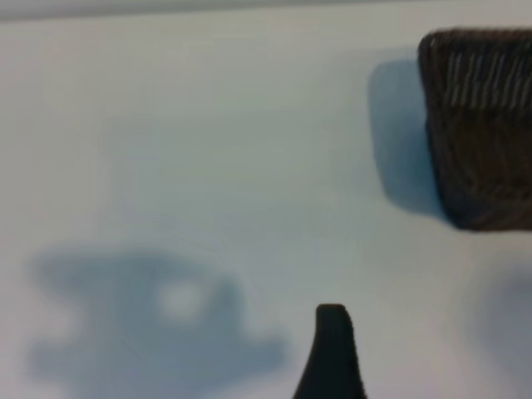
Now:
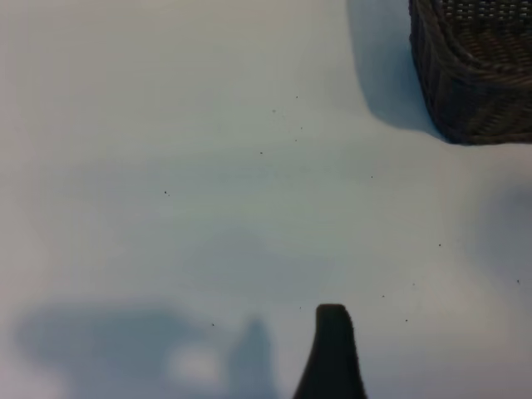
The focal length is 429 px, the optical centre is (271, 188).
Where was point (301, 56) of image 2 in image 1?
[324, 138]
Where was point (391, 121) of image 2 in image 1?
[404, 206]
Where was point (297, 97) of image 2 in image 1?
[319, 180]
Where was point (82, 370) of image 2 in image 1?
out of view
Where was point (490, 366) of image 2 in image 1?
out of view
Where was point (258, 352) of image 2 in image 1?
out of view
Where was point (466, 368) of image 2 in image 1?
out of view
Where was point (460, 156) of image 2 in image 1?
[467, 244]
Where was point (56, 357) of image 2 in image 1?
out of view
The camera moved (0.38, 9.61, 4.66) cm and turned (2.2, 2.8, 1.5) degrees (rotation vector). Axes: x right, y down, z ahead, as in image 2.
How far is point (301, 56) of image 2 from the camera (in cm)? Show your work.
In image 1: (324, 138)
Lens distortion: small
Without the rotation = (324, 138) rotated by (-2.2, -2.8, -1.5) degrees = (302, 154)
Disparity in y = 154 - 56 = 98 px
Pixels from centre = 154 - 188 = -34 px
Depth = (focal length * move down - pixels from centre * move ahead) / disparity = (429 * 9.61 - (-34) * 4.66) / 98 = (4122.69 - (-158.44)) / 98 = 4281.13 / 98 = 43.7 cm
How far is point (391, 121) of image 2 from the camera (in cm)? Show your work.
In image 1: (404, 206)
Lens distortion: small
Without the rotation = (404, 206) rotated by (-2.2, -2.8, -1.5) degrees = (382, 219)
Disparity in y = 219 - 121 = 98 px
Pixels from centre = 219 - 188 = 31 px
Depth = (focal length * move down - pixels from centre * move ahead) / disparity = (429 * 9.61 - 31 * 4.66) / 98 = (4122.69 - 144.46) / 98 = 3978.23 / 98 = 40.6 cm
